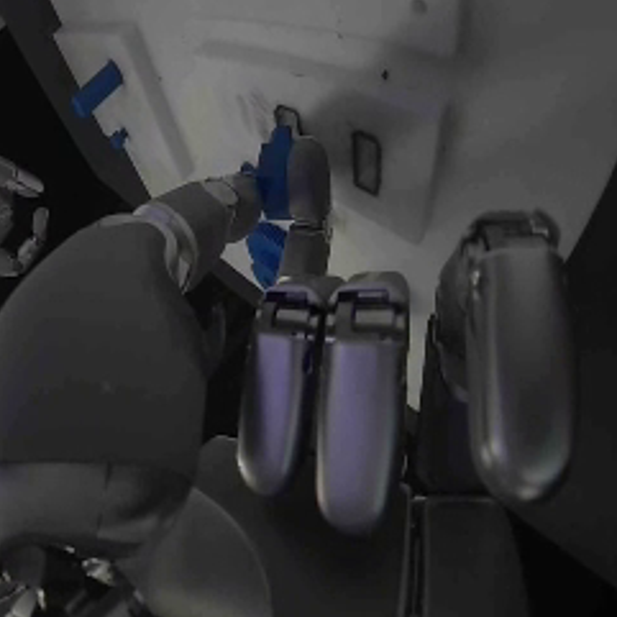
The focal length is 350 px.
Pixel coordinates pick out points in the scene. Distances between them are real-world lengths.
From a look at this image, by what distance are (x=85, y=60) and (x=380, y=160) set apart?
0.249m

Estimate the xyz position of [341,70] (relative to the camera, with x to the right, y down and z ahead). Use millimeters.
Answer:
(14, -66, 112)

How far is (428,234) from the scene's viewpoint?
0.144 metres

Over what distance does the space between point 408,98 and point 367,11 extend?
26 mm

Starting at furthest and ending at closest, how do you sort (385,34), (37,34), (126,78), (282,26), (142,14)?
1. (37,34)
2. (126,78)
3. (142,14)
4. (282,26)
5. (385,34)

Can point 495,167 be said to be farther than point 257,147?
No

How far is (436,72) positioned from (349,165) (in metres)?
0.048

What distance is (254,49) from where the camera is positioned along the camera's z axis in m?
0.128

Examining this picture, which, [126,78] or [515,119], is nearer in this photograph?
[515,119]

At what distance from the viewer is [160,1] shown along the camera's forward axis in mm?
139

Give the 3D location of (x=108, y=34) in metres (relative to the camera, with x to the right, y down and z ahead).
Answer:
(-0.122, -0.139, 0.166)

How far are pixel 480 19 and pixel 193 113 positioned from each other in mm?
178

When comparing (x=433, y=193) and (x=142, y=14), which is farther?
(x=142, y=14)

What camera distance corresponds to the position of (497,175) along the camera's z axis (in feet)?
0.342

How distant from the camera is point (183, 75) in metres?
0.175

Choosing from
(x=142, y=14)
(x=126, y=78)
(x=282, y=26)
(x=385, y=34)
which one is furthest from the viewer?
(x=126, y=78)

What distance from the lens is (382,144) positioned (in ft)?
0.381

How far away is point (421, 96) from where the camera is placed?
10.0 cm

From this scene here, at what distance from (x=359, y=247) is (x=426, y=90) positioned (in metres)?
0.090

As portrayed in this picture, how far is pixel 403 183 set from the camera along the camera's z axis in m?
0.122

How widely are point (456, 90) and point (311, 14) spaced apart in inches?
1.94

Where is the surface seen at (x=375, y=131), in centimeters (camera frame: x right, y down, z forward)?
(2.5, -4.8, 11.5)

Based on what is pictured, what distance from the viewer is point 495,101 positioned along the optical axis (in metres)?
0.088
